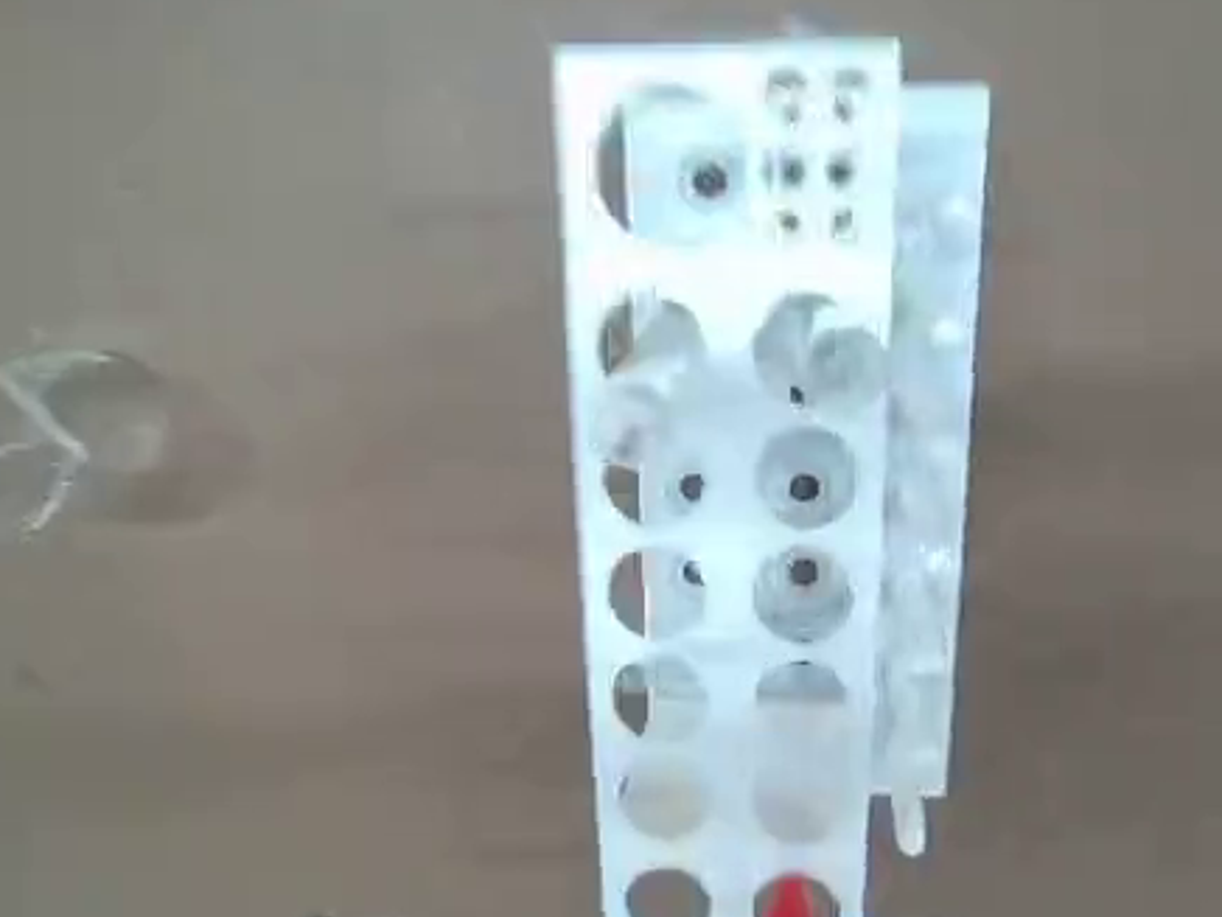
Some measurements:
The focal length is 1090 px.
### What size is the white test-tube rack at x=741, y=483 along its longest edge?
199 millimeters

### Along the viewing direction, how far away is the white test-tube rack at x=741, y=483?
242 millimeters

